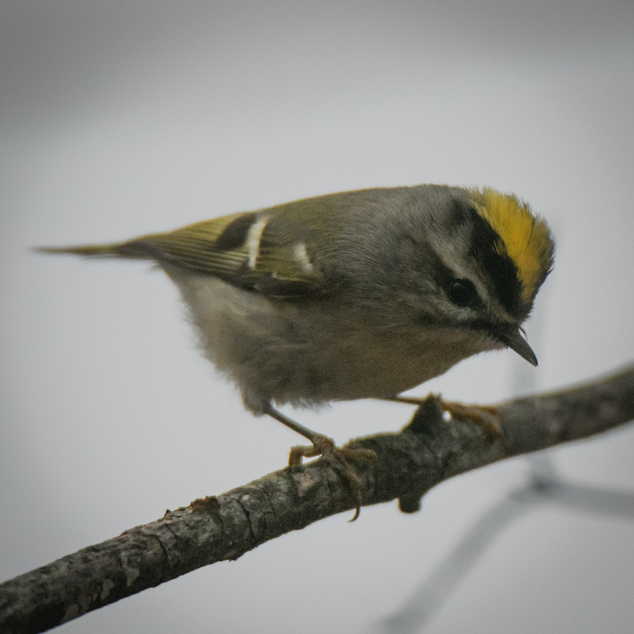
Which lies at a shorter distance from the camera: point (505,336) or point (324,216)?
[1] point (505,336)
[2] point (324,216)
1
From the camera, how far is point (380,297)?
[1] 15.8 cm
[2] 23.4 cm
1
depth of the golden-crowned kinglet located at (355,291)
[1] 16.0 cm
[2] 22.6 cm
1
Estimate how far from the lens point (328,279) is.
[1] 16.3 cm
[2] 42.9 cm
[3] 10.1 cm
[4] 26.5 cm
1
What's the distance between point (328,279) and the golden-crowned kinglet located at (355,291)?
0.6 cm
